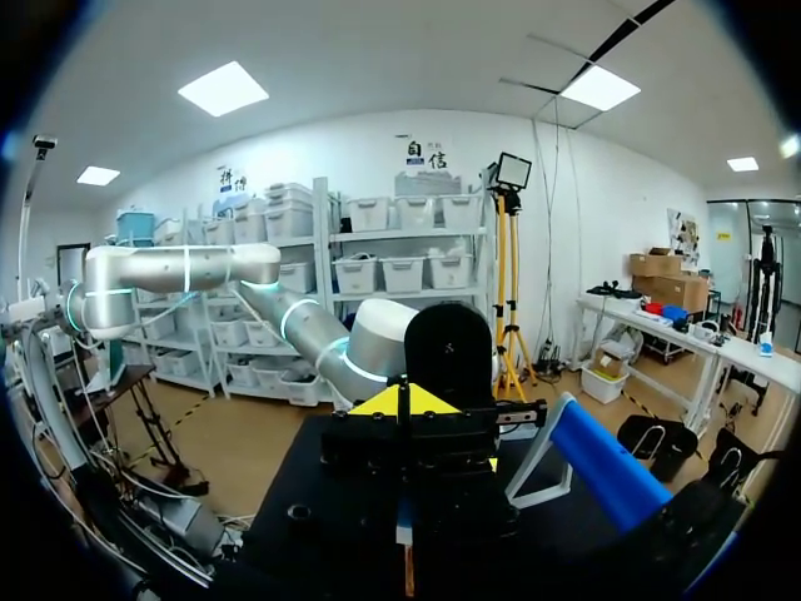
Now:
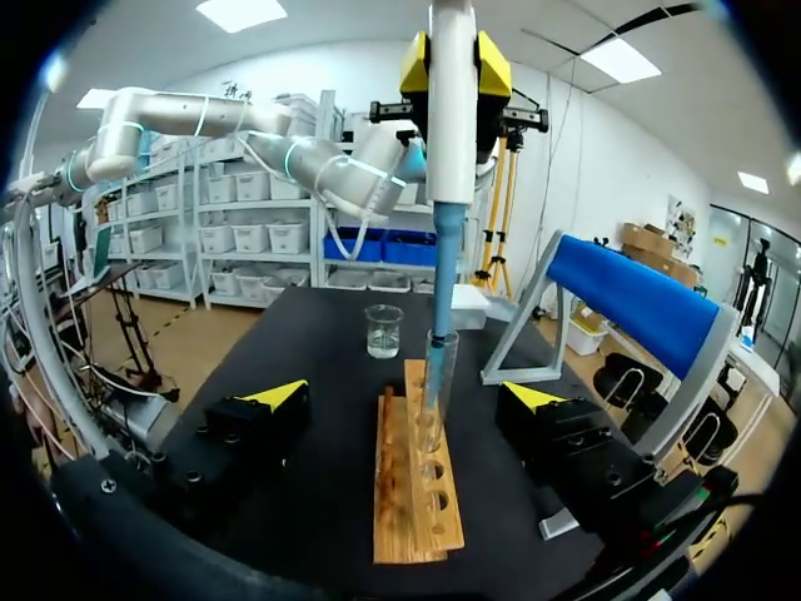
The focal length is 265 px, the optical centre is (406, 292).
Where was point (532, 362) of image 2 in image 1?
[546, 480]
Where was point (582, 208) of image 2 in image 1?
[586, 251]
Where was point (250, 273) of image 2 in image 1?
[267, 365]
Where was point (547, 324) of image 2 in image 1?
[568, 378]
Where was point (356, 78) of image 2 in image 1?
[346, 157]
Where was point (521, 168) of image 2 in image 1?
[522, 228]
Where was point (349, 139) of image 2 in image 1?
[348, 227]
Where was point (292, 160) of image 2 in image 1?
[289, 330]
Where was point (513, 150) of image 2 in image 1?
[512, 214]
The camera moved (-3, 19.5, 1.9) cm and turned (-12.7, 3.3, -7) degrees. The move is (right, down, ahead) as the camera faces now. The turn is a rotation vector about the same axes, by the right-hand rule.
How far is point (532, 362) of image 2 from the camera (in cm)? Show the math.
Match in image 1: (546, 480)
Lens distortion: too large to triangulate
Estimated depth ≈ 48.9 cm
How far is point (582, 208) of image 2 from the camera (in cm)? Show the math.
Match in image 1: (586, 251)
Lens distortion: too large to triangulate
Estimated depth ≈ 230.4 cm
